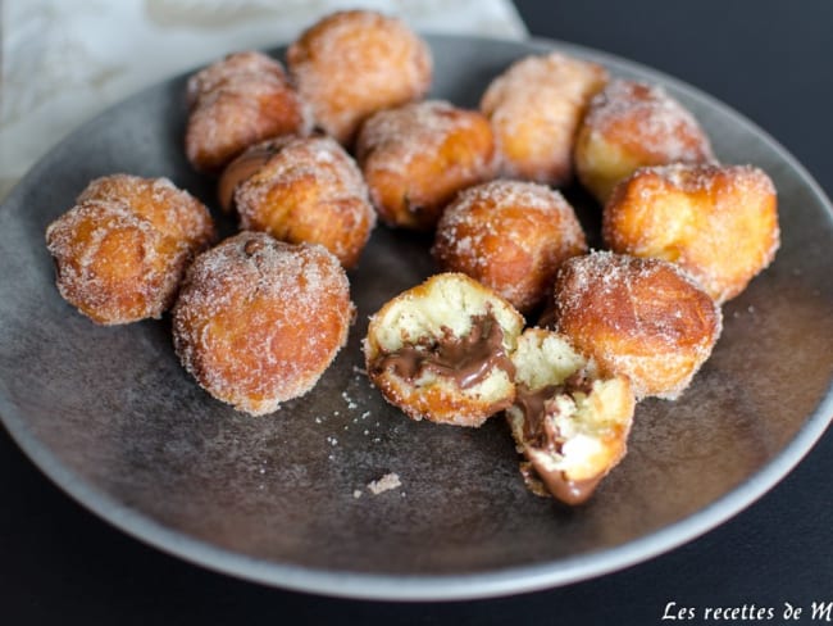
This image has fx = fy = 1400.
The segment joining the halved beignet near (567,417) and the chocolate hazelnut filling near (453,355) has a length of 33 mm.
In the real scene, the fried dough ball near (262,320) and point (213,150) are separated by 81 mm, point to point.
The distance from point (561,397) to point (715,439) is 41 mm.
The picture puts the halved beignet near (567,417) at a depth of 317 mm.
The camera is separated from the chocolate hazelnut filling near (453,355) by 335 mm.
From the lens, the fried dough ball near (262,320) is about 335 mm away.
